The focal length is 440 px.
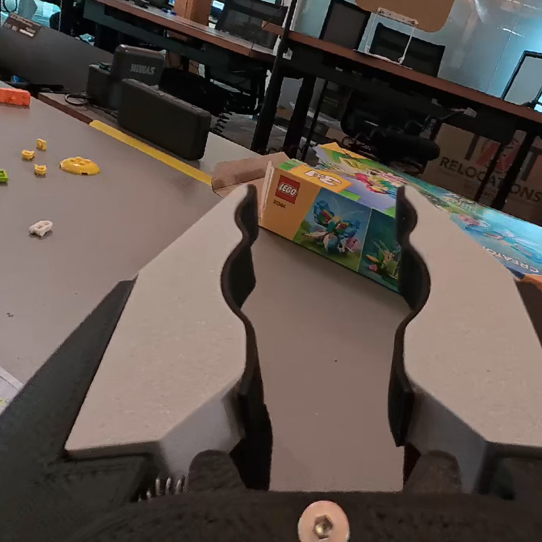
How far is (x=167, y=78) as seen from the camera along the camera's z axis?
2512 millimetres

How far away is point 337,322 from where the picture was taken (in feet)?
0.990

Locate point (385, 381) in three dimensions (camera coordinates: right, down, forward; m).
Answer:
(0.071, 0.064, 0.259)

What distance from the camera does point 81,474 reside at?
6.7cm

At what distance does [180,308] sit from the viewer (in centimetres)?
9.1

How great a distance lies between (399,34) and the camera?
234.0cm

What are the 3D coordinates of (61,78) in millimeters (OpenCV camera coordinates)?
(-311, -301, 691)

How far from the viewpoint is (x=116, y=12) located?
219.8cm

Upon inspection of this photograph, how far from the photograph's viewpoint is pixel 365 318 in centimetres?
31.4

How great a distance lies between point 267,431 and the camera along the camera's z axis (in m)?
0.210

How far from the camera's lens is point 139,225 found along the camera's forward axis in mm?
352
